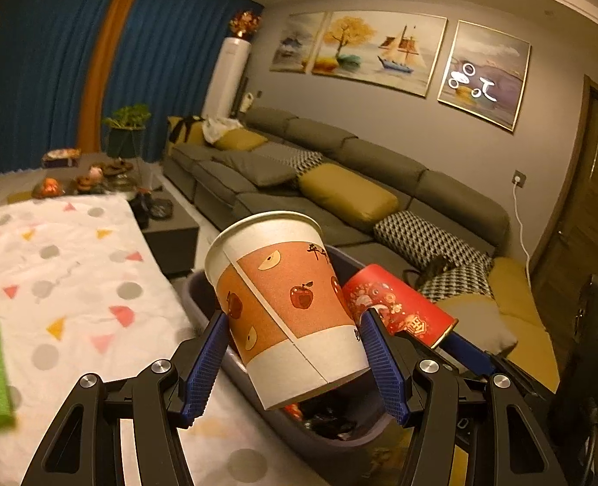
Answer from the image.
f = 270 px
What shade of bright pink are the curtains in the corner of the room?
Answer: They're blue, not pink.
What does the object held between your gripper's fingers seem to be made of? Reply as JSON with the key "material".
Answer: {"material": "paper"}
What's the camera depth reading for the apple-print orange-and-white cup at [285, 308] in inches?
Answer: 4.0 inches
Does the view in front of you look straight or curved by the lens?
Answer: Curved, with wide-angle distortion.
